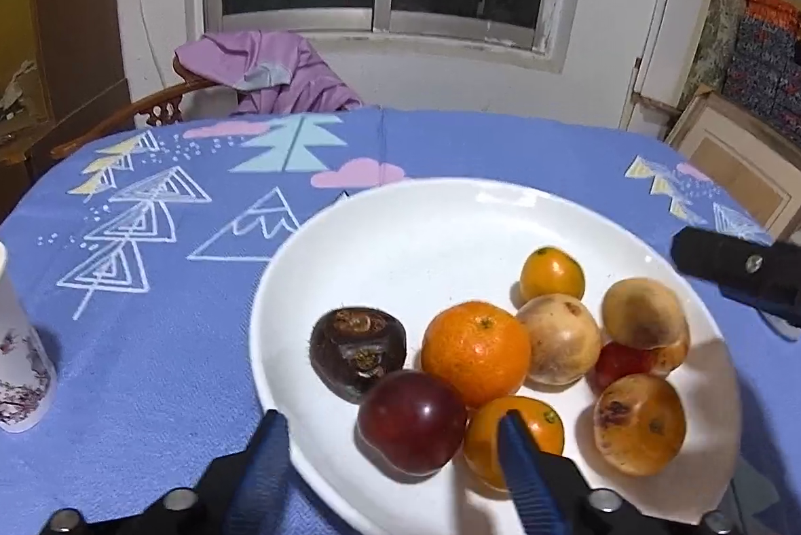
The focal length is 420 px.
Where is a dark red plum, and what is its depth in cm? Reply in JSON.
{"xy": [412, 421], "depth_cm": 13.9}
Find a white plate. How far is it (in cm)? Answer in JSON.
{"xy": [398, 221], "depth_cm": 26.0}
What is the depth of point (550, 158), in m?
0.400
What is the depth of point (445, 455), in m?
0.144
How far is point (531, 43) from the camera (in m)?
1.131
